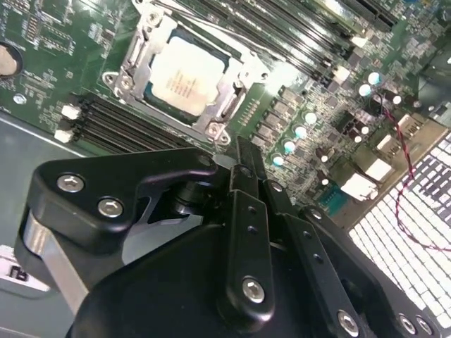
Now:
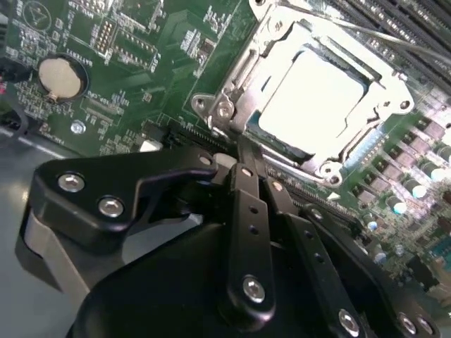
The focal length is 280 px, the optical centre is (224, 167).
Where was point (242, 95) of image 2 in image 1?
[136, 70]
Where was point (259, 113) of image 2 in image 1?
[151, 84]
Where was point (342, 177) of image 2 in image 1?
[230, 136]
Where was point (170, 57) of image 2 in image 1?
[82, 43]
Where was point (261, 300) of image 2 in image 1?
on the gripper
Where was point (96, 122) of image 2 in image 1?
[34, 95]
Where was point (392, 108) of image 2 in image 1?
[252, 78]
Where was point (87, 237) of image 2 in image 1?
on the gripper
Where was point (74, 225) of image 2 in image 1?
on the gripper
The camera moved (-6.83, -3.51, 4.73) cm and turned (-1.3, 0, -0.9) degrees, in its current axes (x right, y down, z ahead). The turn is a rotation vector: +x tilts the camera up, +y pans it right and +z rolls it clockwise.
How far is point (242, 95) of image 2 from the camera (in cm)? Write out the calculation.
Match in image 1: (136, 70)
Lens distortion: small
Corrected for the turn = (136, 70) rotated by (1.3, 0, 0.9) degrees = (137, 61)
Parallax in x = 137 - 242 = -105 px
Pixels from centre = 137 - 224 = -87 px
Depth = (focal length * move right - pixels from centre * move ahead) / parallax = (280 * (-6.83) - (-87) * 4.73) / (-105) = (-1912.4 - (-411.51)) / (-105) = -1500.89 / (-105) = 14.3 cm
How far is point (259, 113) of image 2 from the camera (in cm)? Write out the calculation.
Match in image 1: (151, 84)
Lens distortion: small
Corrected for the turn = (151, 84) rotated by (1.3, 0, 0.9) degrees = (152, 76)
Parallax in x = 152 - 259 = -107 px
Pixels from centre = 152 - 224 = -72 px
Depth = (focal length * move right - pixels from centre * move ahead) / parallax = (280 * (-6.83) - (-72) * 4.73) / (-107) = (-1912.4 - (-340.56)) / (-107) = -1571.84 / (-107) = 14.7 cm
